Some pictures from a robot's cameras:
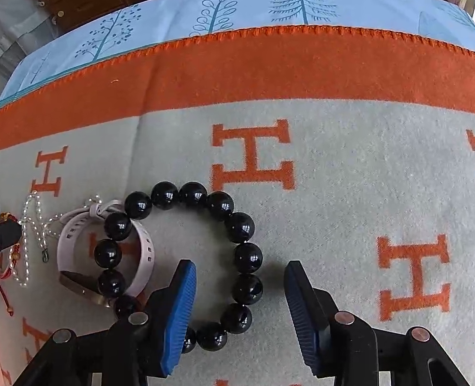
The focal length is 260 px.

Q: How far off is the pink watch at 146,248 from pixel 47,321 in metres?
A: It's about 0.115 metres.
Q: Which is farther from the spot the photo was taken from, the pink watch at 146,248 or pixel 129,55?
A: Pixel 129,55, I'd say.
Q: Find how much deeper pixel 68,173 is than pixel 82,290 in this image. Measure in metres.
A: Around 0.057 metres, I think.
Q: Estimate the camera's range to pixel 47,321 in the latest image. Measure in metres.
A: About 0.141 metres from the camera.
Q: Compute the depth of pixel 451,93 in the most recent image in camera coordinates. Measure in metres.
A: Looks like 0.137 metres.
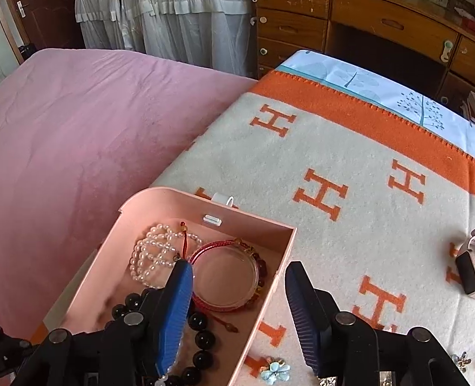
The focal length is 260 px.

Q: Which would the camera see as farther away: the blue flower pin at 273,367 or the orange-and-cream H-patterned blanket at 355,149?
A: The orange-and-cream H-patterned blanket, I'd say.
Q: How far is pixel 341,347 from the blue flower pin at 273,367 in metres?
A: That's roughly 0.110 metres.
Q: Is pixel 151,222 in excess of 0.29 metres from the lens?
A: no
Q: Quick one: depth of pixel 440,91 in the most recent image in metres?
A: It's roughly 0.735 metres from the lens.
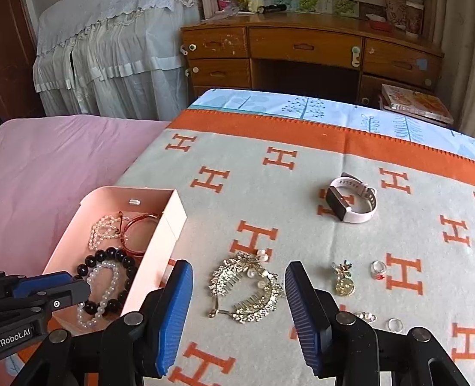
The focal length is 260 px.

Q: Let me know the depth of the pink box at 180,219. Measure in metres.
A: The pink box at 180,219 sits about 0.305 metres away.
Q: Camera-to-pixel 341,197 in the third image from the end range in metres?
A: 0.132 metres, roughly.
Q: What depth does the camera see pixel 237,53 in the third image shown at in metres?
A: Roughly 1.100 metres.
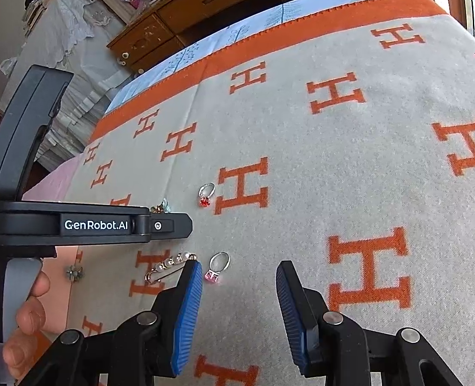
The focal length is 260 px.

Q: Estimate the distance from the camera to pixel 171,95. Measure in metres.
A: Depth: 0.367 metres.
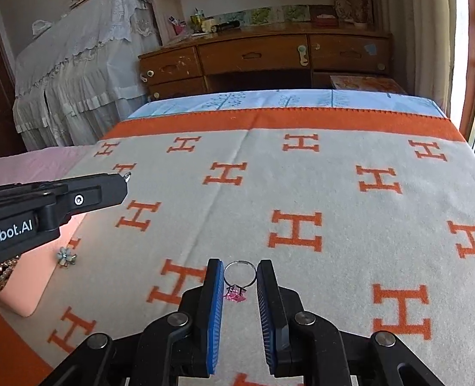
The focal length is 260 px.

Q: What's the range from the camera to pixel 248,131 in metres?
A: I'd say 0.380 metres.
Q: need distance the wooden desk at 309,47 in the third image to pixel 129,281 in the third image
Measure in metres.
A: Best guess: 1.076 metres.
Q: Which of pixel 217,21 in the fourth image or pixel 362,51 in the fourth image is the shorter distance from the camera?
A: That's pixel 362,51 in the fourth image.
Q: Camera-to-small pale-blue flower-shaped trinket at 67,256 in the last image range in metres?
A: It's 0.234 metres away.
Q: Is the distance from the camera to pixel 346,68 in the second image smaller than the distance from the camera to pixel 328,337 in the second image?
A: no
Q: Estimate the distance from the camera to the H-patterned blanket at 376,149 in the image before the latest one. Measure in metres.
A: 0.157 metres, roughly.
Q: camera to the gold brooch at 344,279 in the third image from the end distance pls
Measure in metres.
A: 0.234 metres, roughly.
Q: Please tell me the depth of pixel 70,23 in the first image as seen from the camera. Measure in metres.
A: Close to 0.779 metres.
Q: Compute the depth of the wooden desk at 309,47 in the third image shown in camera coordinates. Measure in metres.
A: Roughly 0.953 metres.
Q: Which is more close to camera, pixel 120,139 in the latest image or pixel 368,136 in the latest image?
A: Pixel 368,136 in the latest image is nearer.
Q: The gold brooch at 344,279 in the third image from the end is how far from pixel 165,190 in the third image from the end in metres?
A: I'd say 0.214 metres.
